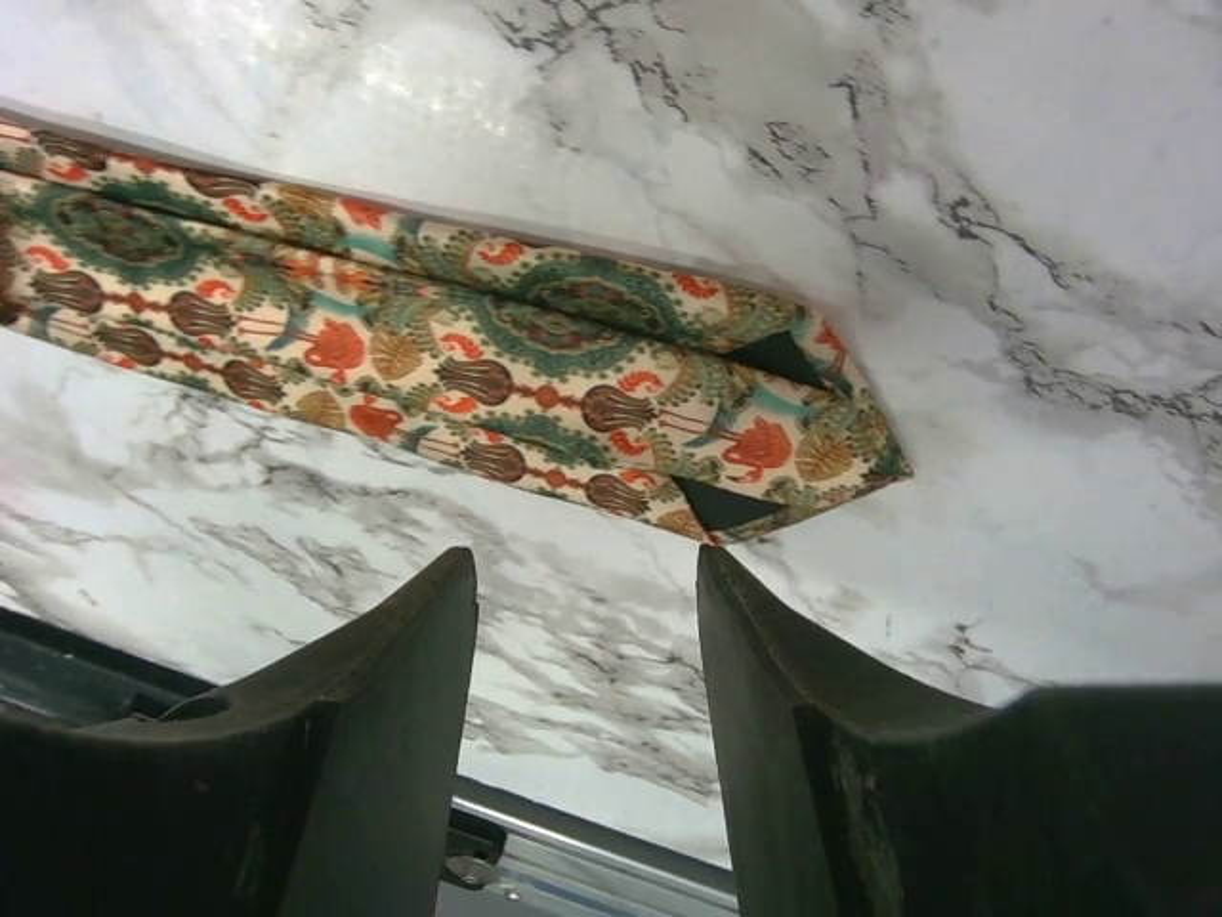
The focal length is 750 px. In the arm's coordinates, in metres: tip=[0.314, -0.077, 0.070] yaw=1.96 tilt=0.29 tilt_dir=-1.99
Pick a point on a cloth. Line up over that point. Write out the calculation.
Cloth: pixel (694, 405)
Where the gripper would land: (628, 430)
Error right in the picture ≈ 0.016 m
Error up in the picture ≈ 0.007 m
Picture right, in the arm's axes = (cos(yaw), sin(yaw)) = (cos(1.96), sin(1.96)) = (-0.379, 0.925)
Picture up, in the arm's axes = (-sin(yaw), cos(yaw)) = (-0.925, -0.379)
Move = error right × picture right + error up × picture up = 0.016 × (-0.379, 0.925) + 0.007 × (-0.925, -0.379) = (-0.013, 0.012) m
New position = tip + move = (0.314, -0.077) + (-0.013, 0.012) = (0.301, -0.065) m
Length of the move = √((-0.013)² + 0.012²) = 0.018 m
Lined up already (within 0.02 m)? 0.018 < 0.02, so yes
